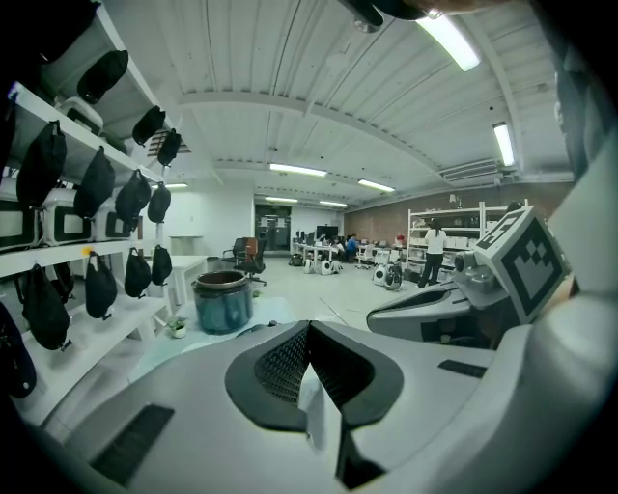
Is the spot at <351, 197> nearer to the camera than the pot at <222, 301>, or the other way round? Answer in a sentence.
The nearer to the camera, of the pot at <222, 301> and the spot at <351, 197>, is the pot at <222, 301>.
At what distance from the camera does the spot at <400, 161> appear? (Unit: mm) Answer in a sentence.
The spot at <400, 161> lies at roughly 2717 millimeters from the camera.
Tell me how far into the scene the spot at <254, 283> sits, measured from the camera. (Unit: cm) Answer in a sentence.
Relative to the camera, the spot at <254, 283> sits at a depth of 315.5 centimeters.
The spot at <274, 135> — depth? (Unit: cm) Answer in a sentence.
From the lens, the spot at <274, 135> is about 224.8 centimeters away.
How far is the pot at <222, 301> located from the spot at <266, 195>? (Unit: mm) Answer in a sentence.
Measured point to point, the pot at <222, 301> and the spot at <266, 195> are 5236 millimeters apart.
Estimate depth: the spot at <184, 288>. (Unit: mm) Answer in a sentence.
The spot at <184, 288> has a depth from the camera of 1200 millimeters.
